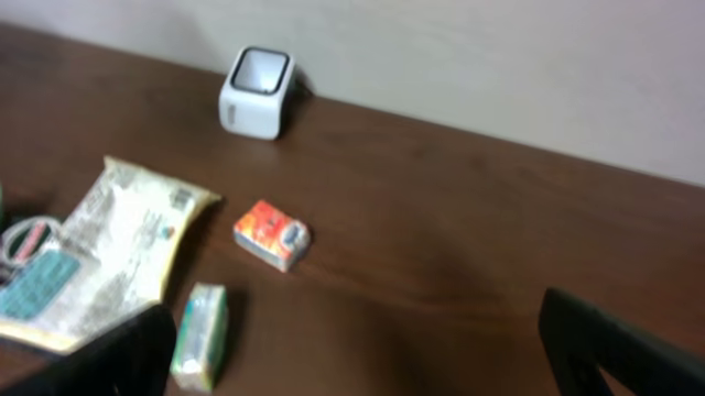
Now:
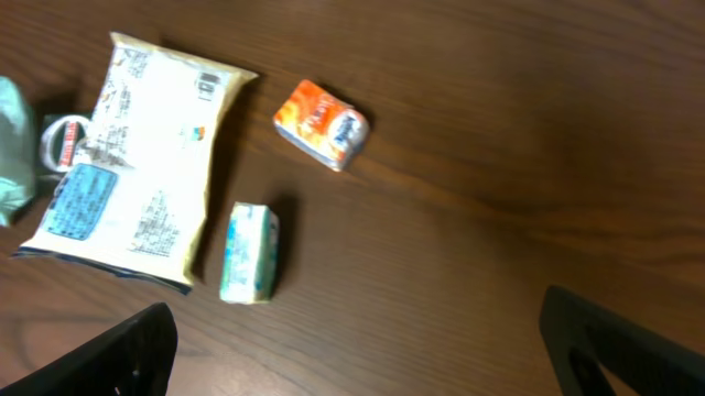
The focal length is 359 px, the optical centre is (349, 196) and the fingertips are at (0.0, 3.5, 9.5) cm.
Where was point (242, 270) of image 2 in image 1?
[195, 342]
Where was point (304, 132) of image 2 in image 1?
[259, 236]
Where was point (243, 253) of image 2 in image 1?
[199, 327]
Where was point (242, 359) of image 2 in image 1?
out of view
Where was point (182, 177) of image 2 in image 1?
[144, 268]
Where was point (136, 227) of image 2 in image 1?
[86, 311]
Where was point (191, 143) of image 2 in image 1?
[158, 241]
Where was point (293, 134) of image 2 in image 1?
[249, 239]
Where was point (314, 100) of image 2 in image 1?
[268, 214]
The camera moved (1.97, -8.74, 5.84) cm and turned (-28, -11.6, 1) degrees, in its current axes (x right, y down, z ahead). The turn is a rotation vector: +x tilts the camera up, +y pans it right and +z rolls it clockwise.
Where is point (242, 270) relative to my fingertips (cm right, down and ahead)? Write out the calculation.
Match in image 1: (195, 342)
Lens distortion: small
Without the rotation = (195, 342) rotated by (28, 11.6, -1) degrees = (284, 157)
Parallax in y = 157 − 270 = -113 px
Pixels from centre = 157 − 196 = -39 px
Depth = (focal length × move down − pixels from centre × move ahead) / parallax = (359 × (-8.74) − (-39) × 5.84) / (-113) = (-3137.66 − (-227.76)) / (-113) = -2909.9 / (-113) = 25.8 cm
Right of the camera = (x − centre x) × depth / focal length = (242 − 349) × 25.8 / 359 = -7.7 cm
Down from the camera = (y − centre y) × depth / focal length = (270 − 196) × 25.8 / 359 = 5.3 cm
Offset = (right, down, depth) − fingertips = (-7.7, 5.3, 25.8) − (0.0, 3.5, 9.5) = (-7.7, 1.8, 16.3) cm
If I closed now, would that point be between the fingertips? no
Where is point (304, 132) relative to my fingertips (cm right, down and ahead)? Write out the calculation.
Match in image 1: (259, 236)
Lens distortion: small
Without the rotation = (259, 236) rotated by (28, 11.6, -1) degrees = (331, 56)
Parallax in y = 56 − 132 = -76 px
Pixels from centre = 56 − 196 = -140 px
Depth = (focal length × move down − pixels from centre × move ahead) / parallax = (359 × (-8.74) − (-140) × 5.84) / (-76) = (-3137.66 − (-817.6)) / (-76) = -2320.06 / (-76) = 30.5 cm
Right of the camera = (x − centre x) × depth / focal length = (304 − 349) × 30.5 / 359 = -3.8 cm
Down from the camera = (y − centre y) × depth / focal length = (132 − 196) × 30.5 / 359 = -5.4 cm
Offset = (right, down, depth) − fingertips = (-3.8, -5.4, 30.5) − (0.0, 3.5, 9.5) = (-3.8, -8.9, 21.0) cm
If I closed now, would that point be between the fingertips? no
